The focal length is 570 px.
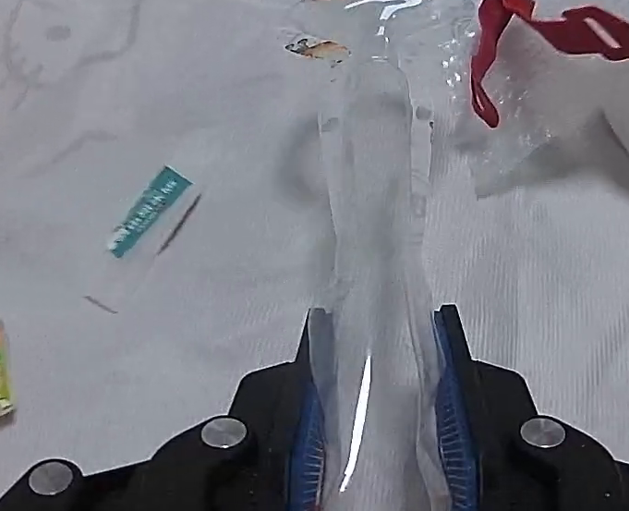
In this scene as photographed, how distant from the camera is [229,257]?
192mm

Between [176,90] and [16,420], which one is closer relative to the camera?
[16,420]

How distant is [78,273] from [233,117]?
0.088 m

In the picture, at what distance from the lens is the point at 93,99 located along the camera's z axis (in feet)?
0.801

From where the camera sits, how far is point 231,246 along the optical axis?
0.636 feet

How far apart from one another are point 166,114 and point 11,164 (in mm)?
81

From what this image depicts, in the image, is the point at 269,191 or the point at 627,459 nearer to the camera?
the point at 627,459

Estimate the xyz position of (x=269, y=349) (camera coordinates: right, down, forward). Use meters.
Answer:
(-0.014, 0.029, 0.172)

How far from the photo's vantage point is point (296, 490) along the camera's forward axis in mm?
75

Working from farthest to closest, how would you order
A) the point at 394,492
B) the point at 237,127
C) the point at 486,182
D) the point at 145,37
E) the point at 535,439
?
the point at 145,37 > the point at 237,127 > the point at 486,182 > the point at 394,492 > the point at 535,439

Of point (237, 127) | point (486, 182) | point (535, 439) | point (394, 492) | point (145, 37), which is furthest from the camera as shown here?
point (145, 37)

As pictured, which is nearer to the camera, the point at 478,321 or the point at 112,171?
the point at 478,321

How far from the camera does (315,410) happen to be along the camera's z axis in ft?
0.300

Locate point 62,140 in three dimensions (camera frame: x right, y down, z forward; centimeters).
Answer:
(-11.5, -4.8, 23.6)

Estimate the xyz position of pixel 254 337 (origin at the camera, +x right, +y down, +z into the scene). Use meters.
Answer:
(-0.019, 0.026, 0.175)

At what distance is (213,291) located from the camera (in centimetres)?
18.7

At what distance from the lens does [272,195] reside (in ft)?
0.662

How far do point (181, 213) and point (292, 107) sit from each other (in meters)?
0.062

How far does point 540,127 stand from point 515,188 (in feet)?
0.079

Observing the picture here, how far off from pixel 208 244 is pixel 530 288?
10.8cm

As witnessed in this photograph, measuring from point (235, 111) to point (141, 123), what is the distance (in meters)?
0.043

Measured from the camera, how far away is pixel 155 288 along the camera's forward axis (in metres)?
0.192

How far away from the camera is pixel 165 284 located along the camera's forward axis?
0.629 ft
